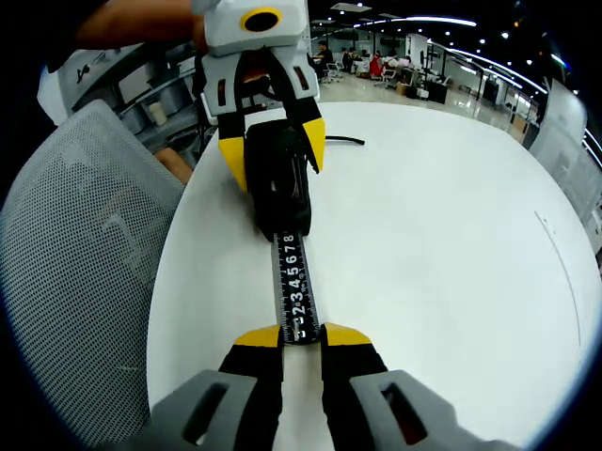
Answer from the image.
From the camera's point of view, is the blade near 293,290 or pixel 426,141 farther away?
pixel 426,141
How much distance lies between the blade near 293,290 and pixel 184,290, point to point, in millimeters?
99
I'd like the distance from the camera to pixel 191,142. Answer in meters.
1.093
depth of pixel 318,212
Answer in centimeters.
19.0
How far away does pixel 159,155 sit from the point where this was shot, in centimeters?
69.0
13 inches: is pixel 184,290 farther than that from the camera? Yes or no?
no
